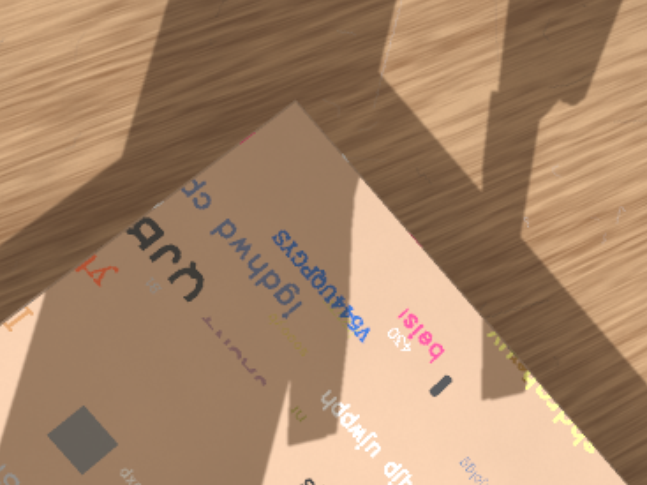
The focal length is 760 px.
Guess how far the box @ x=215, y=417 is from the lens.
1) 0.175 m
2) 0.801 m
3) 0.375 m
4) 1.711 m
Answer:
1
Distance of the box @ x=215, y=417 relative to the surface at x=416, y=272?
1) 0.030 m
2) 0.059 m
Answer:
2
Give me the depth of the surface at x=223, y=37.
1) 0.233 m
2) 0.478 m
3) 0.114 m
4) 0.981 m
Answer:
1
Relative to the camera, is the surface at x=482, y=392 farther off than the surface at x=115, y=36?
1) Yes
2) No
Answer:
2
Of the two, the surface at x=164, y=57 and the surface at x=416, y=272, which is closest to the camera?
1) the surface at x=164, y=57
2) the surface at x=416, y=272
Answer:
2
